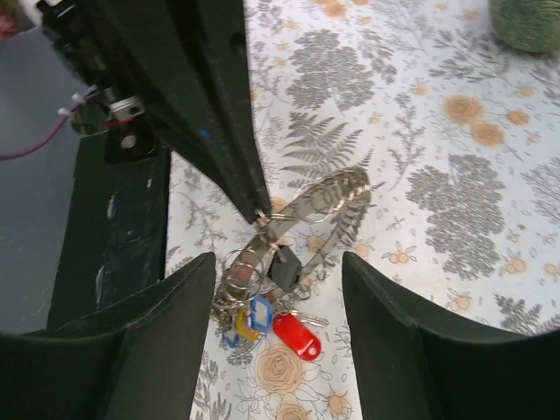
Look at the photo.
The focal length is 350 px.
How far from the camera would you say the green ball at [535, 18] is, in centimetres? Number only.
34.2
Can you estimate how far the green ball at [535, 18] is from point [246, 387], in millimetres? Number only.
437
